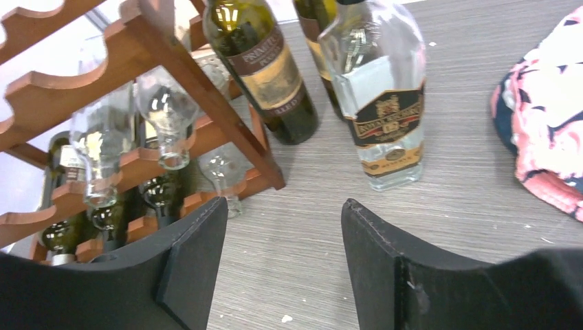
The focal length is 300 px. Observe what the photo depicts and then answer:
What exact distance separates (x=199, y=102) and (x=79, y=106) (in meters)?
0.097

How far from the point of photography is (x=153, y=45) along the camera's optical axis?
0.701ft

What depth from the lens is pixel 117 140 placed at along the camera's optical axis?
0.345 metres

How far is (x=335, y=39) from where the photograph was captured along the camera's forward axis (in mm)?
207

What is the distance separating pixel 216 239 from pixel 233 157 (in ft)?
0.898

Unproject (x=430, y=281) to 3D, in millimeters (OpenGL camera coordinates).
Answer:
(28, -22, -58)

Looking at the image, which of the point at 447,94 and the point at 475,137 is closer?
the point at 475,137

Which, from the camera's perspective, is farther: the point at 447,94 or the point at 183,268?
the point at 447,94

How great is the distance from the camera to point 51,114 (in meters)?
0.245

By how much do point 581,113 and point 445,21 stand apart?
0.252 metres

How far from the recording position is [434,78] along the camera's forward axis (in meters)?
0.403

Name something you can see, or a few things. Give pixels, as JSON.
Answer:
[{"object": "clear square bottle", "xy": [378, 103]}]

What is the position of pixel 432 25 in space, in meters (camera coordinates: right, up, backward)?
(0.222, 0.221, -0.453)

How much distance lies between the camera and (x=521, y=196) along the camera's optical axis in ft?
0.972

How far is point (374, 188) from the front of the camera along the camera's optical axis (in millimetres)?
352

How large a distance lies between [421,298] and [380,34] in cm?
17.5

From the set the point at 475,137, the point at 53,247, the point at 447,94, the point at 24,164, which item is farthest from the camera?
the point at 24,164

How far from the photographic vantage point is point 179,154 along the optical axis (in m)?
0.297
